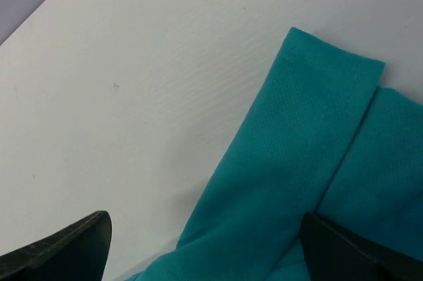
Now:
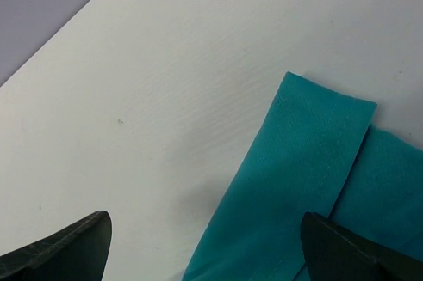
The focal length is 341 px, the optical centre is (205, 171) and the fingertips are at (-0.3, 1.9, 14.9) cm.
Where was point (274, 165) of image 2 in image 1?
[274, 126]
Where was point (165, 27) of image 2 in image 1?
out of view
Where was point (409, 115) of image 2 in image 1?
[416, 73]
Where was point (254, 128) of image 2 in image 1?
[254, 89]
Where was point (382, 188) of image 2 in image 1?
[385, 148]
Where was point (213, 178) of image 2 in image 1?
[210, 142]
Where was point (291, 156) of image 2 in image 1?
[293, 117]
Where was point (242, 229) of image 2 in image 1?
[239, 193]
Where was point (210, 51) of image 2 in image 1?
[209, 9]
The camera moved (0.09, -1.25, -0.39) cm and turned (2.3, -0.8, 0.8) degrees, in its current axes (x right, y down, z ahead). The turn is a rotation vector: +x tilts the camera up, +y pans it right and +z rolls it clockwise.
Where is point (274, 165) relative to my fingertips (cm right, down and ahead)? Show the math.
Match in image 1: (274, 126)
Lens distortion: small
With the camera's turn undone = (274, 126) rotated by (-2.3, 0.8, -0.8) degrees = (278, 139)
Shift in y = 139 - 165 = -26 px
Pixels from centre = 139 - 171 = -32 px
Depth = (focal length × move down - pixels from centre × move ahead) / shift = (341 × (-1.25) - (-32) × (-0.39)) / (-26) = (-426.25 - 12.48) / (-26) = -438.73 / (-26) = 16.9 cm
Right of the camera = (x - centre x) × depth / focal length = (274 - 205) × 16.9 / 341 = 3.4 cm
Down from the camera = (y - centre y) × depth / focal length = (165 - 171) × 16.9 / 341 = -0.3 cm
From the fingertips = (right, down, depth) - fingertips = (3.4, -0.3, 16.9) - (-0.3, 1.9, 14.9) = (3.7, -2.2, 2.0) cm
Between the fingers? no
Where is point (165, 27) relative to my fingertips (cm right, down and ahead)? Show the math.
Match in image 1: out of view, so can't triangulate
Estimated depth ≈ 20.0 cm
Right of the camera ≈ -2.4 cm
Down from the camera ≈ -8.6 cm
From the fingertips = (right, down, depth) - fingertips = (-2.4, -8.6, 20.0) - (-0.3, 1.9, 14.9) = (-2.1, -10.5, 5.1) cm
Between the fingers? no
